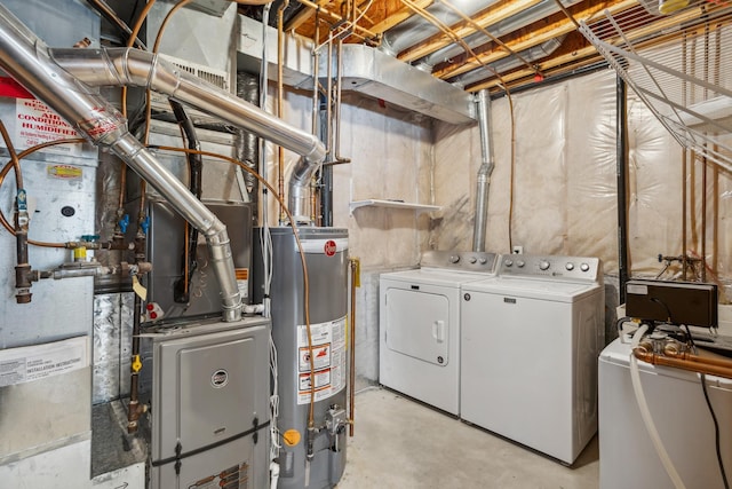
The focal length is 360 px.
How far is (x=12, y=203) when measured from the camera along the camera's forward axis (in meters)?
1.11

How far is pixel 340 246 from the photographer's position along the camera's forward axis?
1918mm

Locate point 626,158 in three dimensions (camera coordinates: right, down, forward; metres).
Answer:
(1.78, -0.59, 2.45)

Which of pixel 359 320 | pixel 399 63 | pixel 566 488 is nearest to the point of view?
pixel 566 488

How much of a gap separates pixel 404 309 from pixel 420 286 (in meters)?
0.25

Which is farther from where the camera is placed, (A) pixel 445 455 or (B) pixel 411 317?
(B) pixel 411 317

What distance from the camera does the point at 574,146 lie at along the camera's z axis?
2711 mm

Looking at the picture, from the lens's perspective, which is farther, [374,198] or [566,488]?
[374,198]

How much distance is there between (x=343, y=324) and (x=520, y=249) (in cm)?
174

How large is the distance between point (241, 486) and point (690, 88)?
3027 mm

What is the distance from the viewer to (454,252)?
10.2 ft

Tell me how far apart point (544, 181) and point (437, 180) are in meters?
1.00

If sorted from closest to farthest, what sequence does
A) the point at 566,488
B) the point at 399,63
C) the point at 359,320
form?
the point at 566,488 → the point at 399,63 → the point at 359,320

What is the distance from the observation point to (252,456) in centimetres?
156

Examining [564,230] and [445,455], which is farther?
[564,230]

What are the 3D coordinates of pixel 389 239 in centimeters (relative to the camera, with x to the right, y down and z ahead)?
(21, -4, 319)

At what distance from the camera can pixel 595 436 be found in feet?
7.73

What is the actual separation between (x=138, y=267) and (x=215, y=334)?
0.38 metres

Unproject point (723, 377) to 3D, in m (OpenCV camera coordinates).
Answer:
(1.30, 0.48, 1.30)

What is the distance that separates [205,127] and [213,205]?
1.58 ft

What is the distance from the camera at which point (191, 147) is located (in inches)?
59.9

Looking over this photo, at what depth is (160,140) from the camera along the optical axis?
1.64 meters

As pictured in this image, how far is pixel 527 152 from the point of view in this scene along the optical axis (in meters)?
2.97
